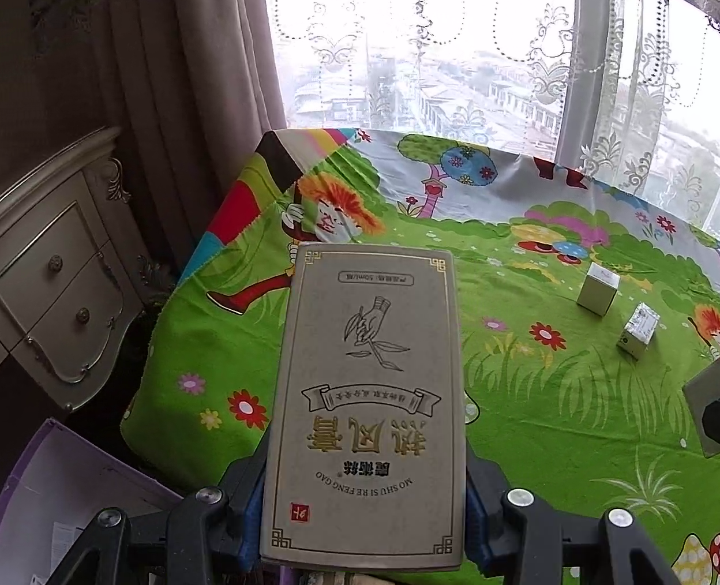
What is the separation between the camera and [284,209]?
0.40m

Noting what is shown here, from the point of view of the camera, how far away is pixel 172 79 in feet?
1.43

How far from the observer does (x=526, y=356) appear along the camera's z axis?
11.95 inches

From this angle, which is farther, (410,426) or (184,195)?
(184,195)

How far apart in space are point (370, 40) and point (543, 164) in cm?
38.9

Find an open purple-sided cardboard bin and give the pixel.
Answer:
(51, 512)

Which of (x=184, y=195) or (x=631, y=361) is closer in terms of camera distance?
(x=631, y=361)

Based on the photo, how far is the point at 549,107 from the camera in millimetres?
544

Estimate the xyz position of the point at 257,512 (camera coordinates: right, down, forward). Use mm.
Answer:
(-25, 53, 72)

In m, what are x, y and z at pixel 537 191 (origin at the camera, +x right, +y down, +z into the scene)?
(0.300, -0.180, 0.539)

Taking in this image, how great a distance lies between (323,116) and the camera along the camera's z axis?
0.66m

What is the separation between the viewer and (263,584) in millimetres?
172

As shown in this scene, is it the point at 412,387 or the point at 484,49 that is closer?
the point at 412,387

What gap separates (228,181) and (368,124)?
0.955 ft

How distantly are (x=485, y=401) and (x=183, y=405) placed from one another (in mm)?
241

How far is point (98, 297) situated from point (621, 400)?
764 mm

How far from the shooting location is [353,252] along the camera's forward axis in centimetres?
11.3

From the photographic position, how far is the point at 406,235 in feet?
1.52
